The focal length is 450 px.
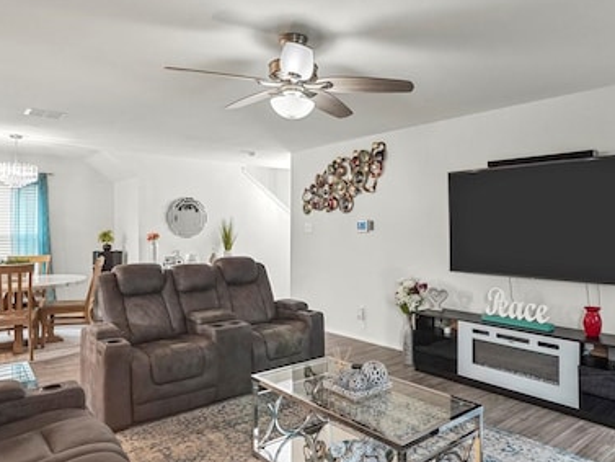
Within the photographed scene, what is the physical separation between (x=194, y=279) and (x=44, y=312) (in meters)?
2.42

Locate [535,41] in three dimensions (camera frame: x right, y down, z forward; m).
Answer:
(1.33, -1.10, 2.48)

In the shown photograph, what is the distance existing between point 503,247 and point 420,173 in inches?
49.3

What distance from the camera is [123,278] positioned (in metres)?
3.88

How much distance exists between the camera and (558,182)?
11.1ft

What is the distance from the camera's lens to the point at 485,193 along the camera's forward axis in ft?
12.8

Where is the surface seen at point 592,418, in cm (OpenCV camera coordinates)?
(199, 131, 298)

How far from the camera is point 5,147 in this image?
6457 millimetres

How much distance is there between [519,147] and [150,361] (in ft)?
11.1

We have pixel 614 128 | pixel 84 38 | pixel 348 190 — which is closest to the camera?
pixel 84 38

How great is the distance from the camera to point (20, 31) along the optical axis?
264 centimetres

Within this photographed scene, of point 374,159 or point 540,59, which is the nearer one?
point 540,59

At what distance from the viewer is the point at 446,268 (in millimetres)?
4397

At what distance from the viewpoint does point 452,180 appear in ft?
13.6

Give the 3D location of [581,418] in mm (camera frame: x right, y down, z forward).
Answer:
(1946, 1328, 3045)

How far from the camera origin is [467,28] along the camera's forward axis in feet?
7.72

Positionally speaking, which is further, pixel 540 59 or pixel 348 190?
pixel 348 190

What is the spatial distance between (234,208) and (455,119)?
4681 millimetres

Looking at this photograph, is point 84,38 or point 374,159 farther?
point 374,159

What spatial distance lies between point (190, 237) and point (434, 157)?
453cm

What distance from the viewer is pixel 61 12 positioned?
2.38 m

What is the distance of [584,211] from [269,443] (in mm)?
2755

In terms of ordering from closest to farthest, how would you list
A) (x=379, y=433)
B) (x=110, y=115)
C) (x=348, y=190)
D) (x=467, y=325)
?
1. (x=379, y=433)
2. (x=467, y=325)
3. (x=110, y=115)
4. (x=348, y=190)
